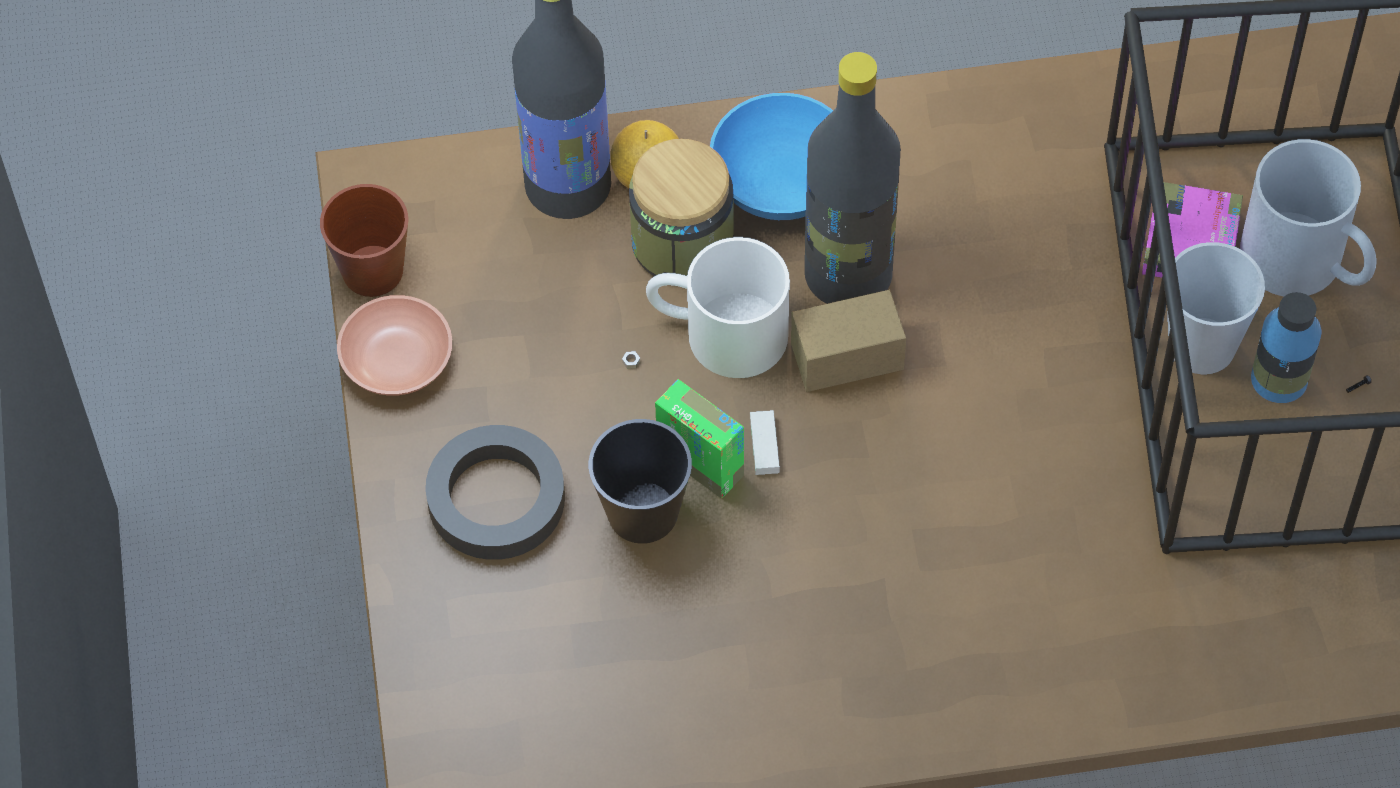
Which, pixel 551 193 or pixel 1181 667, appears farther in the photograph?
pixel 551 193

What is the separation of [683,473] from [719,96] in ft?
3.517

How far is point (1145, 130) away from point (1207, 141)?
9.43 inches

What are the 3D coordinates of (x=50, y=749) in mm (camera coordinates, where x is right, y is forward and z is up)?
(-527, 2830, -288)

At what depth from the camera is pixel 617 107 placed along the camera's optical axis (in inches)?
150.63

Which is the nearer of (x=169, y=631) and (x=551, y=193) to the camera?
(x=551, y=193)

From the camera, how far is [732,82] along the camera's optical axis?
384.1 cm

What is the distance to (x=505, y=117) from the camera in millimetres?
3821

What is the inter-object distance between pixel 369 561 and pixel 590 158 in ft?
1.294

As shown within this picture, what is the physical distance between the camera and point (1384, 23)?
3.124 m

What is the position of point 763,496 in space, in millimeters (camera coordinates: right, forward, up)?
(53, 2890, -85)

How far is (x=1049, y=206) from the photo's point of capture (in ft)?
9.941

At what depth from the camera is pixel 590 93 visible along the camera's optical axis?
2885mm

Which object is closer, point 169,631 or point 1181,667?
point 1181,667

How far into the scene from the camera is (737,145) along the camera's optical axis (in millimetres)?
3045

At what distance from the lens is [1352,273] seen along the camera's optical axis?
9.694ft

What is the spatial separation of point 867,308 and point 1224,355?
30.1 centimetres

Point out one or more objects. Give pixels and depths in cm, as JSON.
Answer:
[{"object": "cup", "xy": [366, 237], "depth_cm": 300.4}, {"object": "mug", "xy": [1305, 218], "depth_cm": 301.6}]
